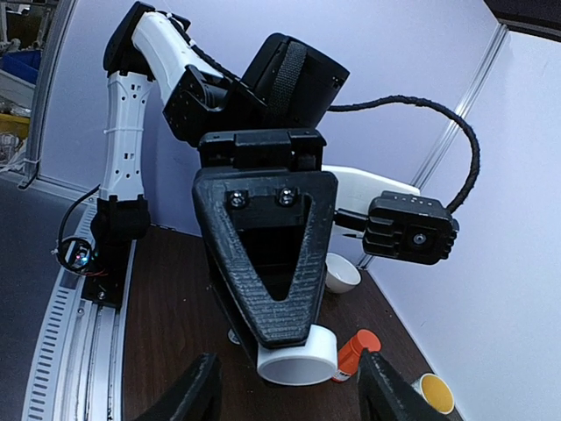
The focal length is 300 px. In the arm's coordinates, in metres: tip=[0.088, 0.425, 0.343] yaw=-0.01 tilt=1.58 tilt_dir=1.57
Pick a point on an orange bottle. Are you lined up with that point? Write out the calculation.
Orange bottle: pixel (365, 339)
Spot straight below the gripper: (289, 367)
Error right in the image ≈ 0.252 m
Error up in the image ≈ 0.279 m
Image right, in the arm's axes = (cos(yaw), sin(yaw)) = (cos(-0.01), sin(-0.01)) = (1.000, -0.010)
Image up, in the arm's axes = (-sin(yaw), cos(yaw)) = (0.010, 1.000)
Move = error right × image right + error up × image up = 0.252 × (1.000, -0.010) + 0.279 × (0.010, 1.000) = (0.255, 0.276) m
New position = tip + move = (0.088, 0.425) + (0.255, 0.276) = (0.343, 0.701) m
Length of the move = √(0.255² + 0.276²) = 0.376 m
Lined up (within 0.02 m)? 0.376 ≥ 0.02, so no
